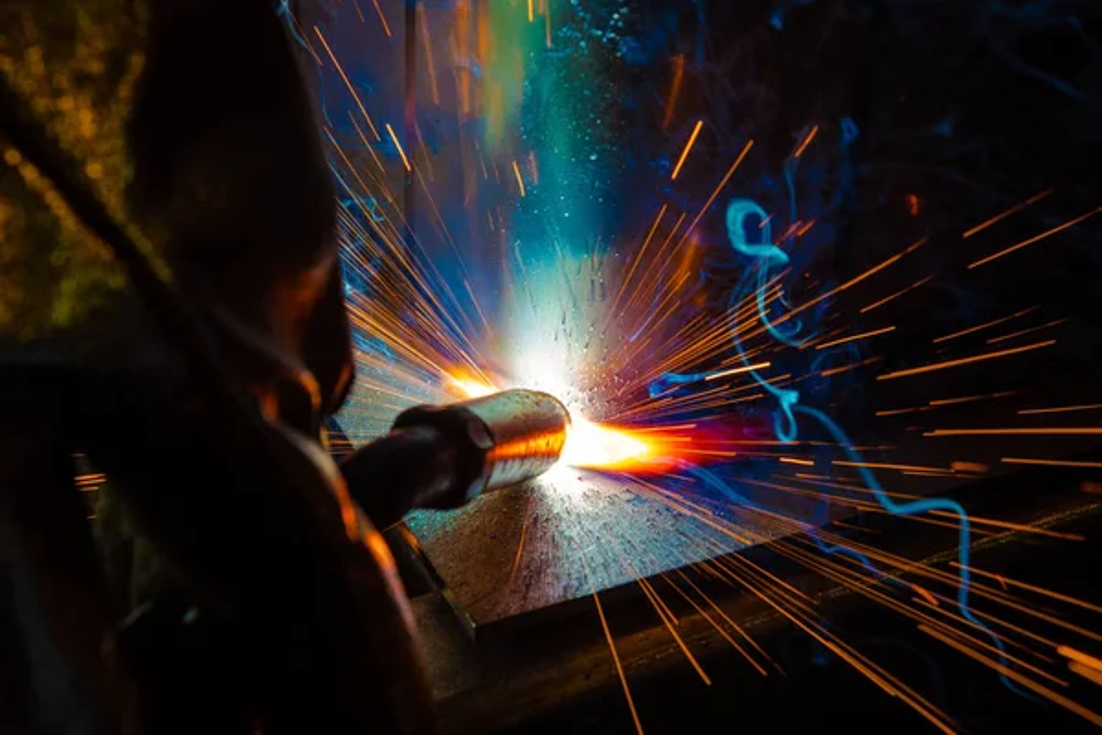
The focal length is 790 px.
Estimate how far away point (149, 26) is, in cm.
18.8
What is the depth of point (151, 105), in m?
0.19
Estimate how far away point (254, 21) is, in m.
0.20
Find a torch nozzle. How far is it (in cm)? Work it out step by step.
Pixel: (458, 452)
Opposite edges: (349, 487), (568, 416)
Apparent span = √((568 − 349)² + (487 − 416)²) = 230 px
True span ≈ 9.0 cm
Depth = focal length × true span ÷ apparent span = 790 × 9.0 ÷ 230 = 30.9 cm
